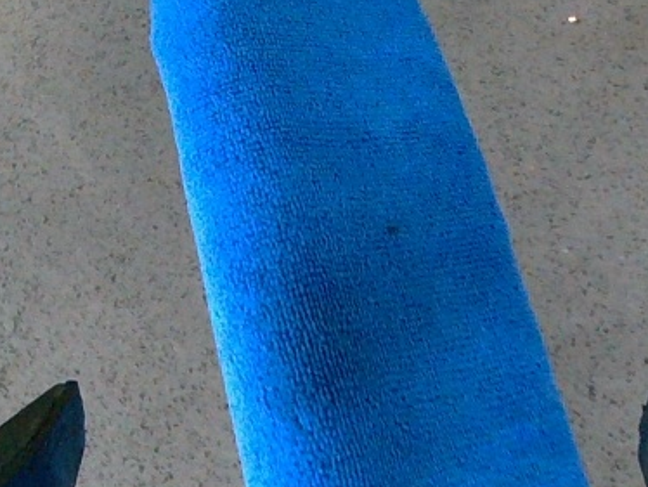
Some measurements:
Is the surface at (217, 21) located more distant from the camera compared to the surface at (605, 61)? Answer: no
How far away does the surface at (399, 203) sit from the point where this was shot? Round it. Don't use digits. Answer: twenty-one centimetres
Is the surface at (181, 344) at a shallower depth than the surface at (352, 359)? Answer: no
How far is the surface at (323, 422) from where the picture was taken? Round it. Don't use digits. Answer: eighteen centimetres
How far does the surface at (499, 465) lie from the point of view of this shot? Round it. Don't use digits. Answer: nineteen centimetres
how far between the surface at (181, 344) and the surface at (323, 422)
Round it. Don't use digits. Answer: eighteen centimetres
